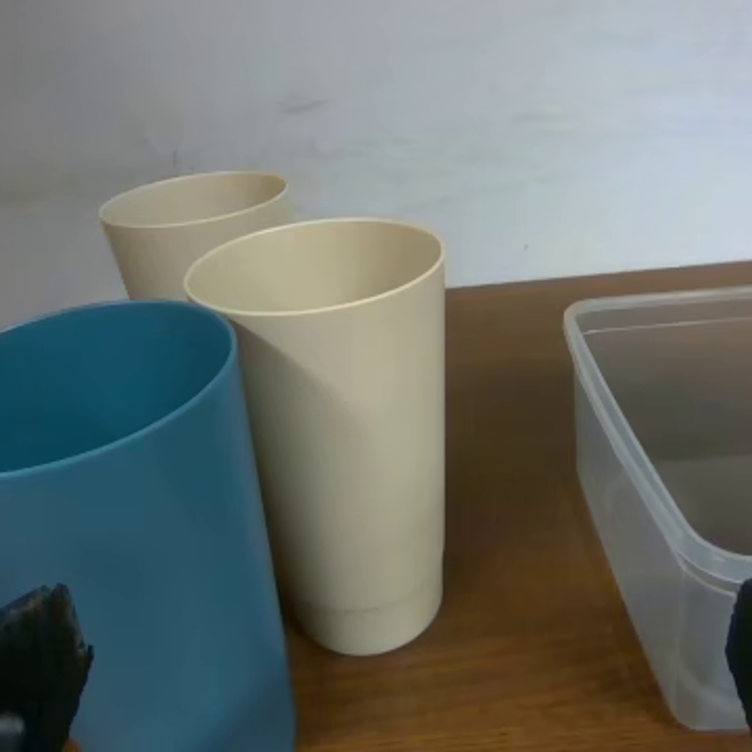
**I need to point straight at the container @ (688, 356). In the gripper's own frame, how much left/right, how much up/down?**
Move 14.5 centimetres right and 7.6 centimetres down.

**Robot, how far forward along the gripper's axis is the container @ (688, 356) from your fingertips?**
Still 25.8 centimetres.

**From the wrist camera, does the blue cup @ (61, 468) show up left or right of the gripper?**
I'd say left.

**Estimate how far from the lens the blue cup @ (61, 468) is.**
Roughly 15.8 centimetres.

